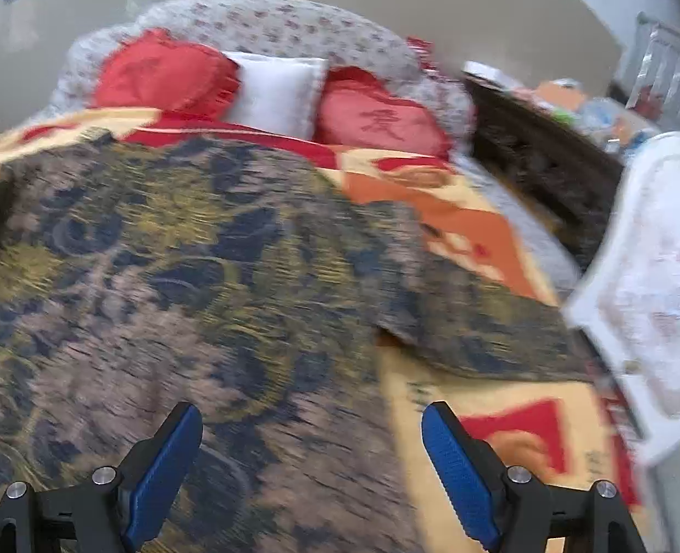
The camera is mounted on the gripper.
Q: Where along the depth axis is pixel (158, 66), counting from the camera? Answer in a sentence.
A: Along the camera's viewing axis, pixel (158, 66) is 61.9 cm out.
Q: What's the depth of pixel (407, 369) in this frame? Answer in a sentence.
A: Seen from the camera, pixel (407, 369) lies at a depth of 29.1 cm.
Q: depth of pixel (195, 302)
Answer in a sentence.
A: The camera is separated from pixel (195, 302) by 24.8 cm.
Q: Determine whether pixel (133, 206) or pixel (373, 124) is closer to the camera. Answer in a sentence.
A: Of pixel (133, 206) and pixel (373, 124), nearest the camera position is pixel (133, 206).
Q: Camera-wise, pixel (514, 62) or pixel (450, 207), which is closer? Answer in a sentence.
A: Of pixel (514, 62) and pixel (450, 207), the shallower in depth is pixel (450, 207).
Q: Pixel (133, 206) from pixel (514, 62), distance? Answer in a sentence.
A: The vector from pixel (133, 206) to pixel (514, 62) has a length of 174.9 cm.
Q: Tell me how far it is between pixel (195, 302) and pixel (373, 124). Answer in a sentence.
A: The distance separating pixel (195, 302) and pixel (373, 124) is roughly 78.7 cm.
